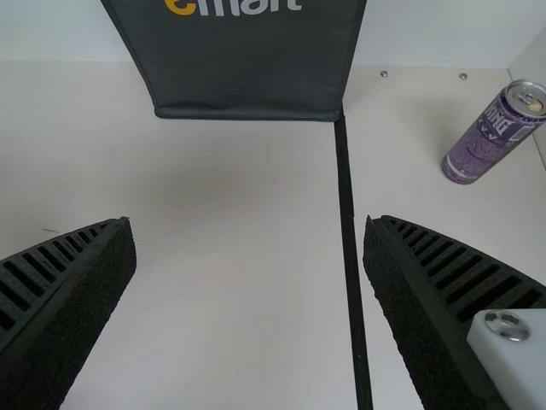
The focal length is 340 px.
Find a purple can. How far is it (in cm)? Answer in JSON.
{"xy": [516, 111], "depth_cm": 36.2}
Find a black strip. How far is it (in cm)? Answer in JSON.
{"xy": [361, 349], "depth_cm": 39.7}
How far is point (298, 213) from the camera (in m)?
0.471
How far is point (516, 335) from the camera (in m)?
0.060
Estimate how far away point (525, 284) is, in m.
0.074
